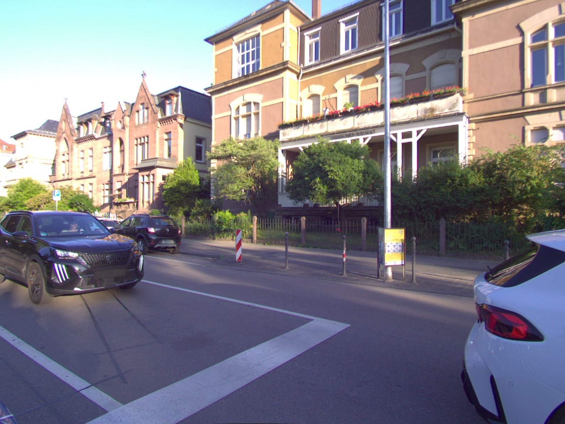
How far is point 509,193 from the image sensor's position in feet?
41.7

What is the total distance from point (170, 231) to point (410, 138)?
13245mm

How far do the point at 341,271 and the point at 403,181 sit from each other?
6.56m

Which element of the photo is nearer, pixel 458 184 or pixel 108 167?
pixel 458 184

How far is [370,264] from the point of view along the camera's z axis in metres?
11.2

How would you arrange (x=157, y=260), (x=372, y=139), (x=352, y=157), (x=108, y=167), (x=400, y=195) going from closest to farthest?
1. (x=157, y=260)
2. (x=400, y=195)
3. (x=352, y=157)
4. (x=372, y=139)
5. (x=108, y=167)

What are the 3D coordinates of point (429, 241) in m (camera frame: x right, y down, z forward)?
(5.67, 1.10, 14.11)

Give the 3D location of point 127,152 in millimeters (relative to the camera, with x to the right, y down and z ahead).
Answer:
(-15933, -5987, 35141)

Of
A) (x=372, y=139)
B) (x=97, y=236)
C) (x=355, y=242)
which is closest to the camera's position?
(x=97, y=236)

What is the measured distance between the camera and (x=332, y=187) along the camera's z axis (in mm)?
15128

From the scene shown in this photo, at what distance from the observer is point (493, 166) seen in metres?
13.2

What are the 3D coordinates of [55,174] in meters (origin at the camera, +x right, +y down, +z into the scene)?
(-36.81, -5.88, 54.55)

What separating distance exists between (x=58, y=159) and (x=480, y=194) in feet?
161

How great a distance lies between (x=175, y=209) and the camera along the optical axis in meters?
26.9

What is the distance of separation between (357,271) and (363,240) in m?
5.99

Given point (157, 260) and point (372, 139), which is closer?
point (157, 260)

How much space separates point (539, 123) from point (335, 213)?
370 inches

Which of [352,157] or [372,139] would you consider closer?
[352,157]

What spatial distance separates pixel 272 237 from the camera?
17.6 metres

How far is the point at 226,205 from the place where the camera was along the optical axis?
83.7 feet

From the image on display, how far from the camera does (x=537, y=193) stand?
40.9ft

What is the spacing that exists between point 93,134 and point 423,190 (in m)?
38.2

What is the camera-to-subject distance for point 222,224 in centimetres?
1906
